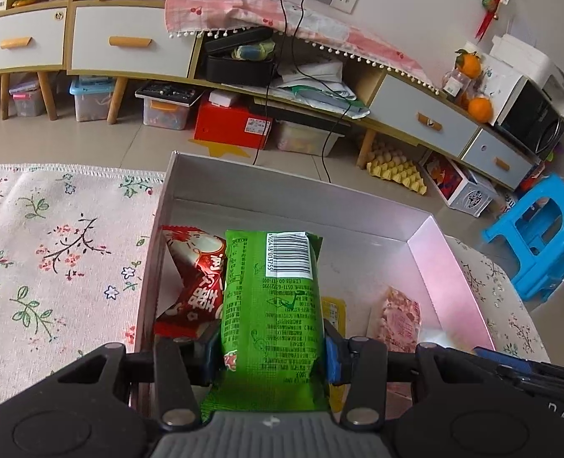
The distance from the camera to the flowered cloth seen at (34, 262) is 0.157 metres.
Depth comparison of the pink packet seen at (397, 321) and the green snack packet seen at (273, 303): the farther is the pink packet.
Measured in 3D, the distance from the pink packet seen at (397, 321) to the green snack packet seen at (273, 303) is 0.112 metres.
The image puts the red carton seen at (230, 120) at a depth of 0.880 metres.
distance from the flowered cloth seen at (34, 262) to the red packet seen at (192, 278) is roughly 0.115 metres
Between pixel (443, 194) and the red packet seen at (192, 278), the one that comes first in depth is the red packet seen at (192, 278).
The distance from the camera to pixel (125, 253) is 0.191 metres.
Measured from the camera, the closer of pixel (314, 131) and pixel (423, 188) is pixel (314, 131).
